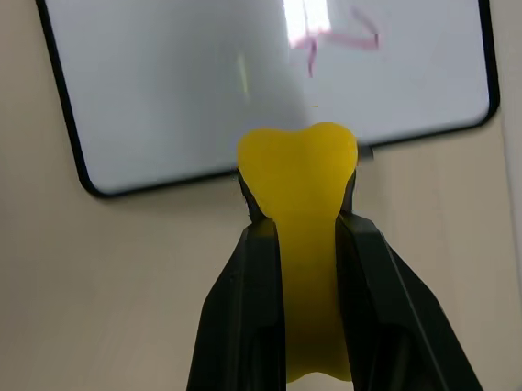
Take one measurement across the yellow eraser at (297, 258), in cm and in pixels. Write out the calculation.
Real size ≈ 6.4 cm
Opposite edges: (297, 130), (297, 378)
Apparent size = 378 − 130 = 248 px
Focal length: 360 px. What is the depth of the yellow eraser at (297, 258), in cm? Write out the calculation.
Distance = focal length × real size ÷ apparent size = 360 × 6.4 ÷ 248 = 9.3 cm
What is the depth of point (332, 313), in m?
0.081
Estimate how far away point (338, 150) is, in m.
0.102
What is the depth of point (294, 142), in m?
0.102
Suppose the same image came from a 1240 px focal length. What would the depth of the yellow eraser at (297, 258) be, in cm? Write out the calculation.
Distance = focal length × real size ÷ apparent size = 1240 × 6.4 ÷ 248 = 32.0 cm
